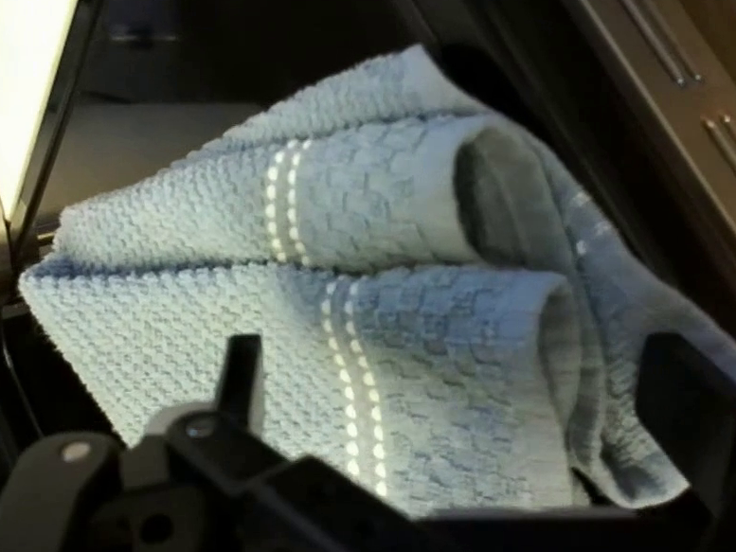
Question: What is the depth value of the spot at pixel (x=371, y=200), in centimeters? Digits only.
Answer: 17.8

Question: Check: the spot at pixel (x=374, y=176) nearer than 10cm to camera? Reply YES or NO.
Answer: NO

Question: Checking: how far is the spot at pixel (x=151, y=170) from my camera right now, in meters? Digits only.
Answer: 0.325

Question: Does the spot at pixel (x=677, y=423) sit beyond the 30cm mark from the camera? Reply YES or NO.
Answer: NO

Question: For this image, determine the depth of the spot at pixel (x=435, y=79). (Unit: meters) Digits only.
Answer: 0.177

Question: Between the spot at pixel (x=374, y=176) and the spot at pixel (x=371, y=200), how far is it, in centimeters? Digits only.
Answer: 0.6

